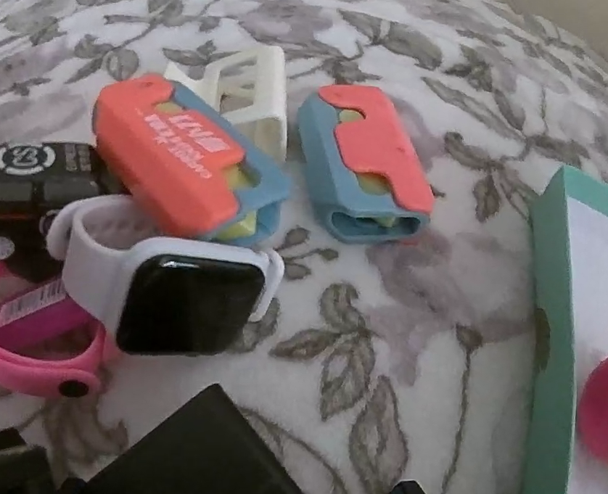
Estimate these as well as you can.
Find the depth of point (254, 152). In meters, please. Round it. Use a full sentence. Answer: Point (254, 152) appears at a camera distance of 0.13 metres.
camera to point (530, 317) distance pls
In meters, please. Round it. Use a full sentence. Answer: The distance between the lens and point (530, 317) is 0.15 metres.
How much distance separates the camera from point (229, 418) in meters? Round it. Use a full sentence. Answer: In camera coordinates, point (229, 418) has a depth of 0.09 metres.
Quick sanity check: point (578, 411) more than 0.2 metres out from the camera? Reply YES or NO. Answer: NO
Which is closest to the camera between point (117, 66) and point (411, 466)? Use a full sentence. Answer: Measured from the camera, the closer of point (117, 66) and point (411, 466) is point (411, 466).
